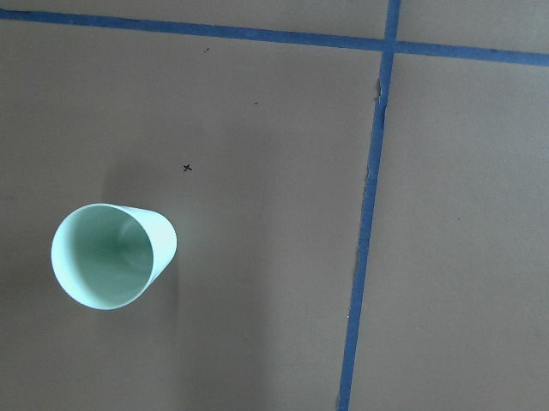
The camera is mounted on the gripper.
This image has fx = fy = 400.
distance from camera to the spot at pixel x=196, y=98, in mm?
356 mm

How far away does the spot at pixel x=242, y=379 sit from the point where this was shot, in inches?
14.4 in

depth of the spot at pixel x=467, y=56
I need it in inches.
13.4 in

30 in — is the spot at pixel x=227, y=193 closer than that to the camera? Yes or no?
yes

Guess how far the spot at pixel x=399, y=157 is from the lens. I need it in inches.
13.7 in

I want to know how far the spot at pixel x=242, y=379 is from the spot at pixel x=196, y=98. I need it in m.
0.260 m

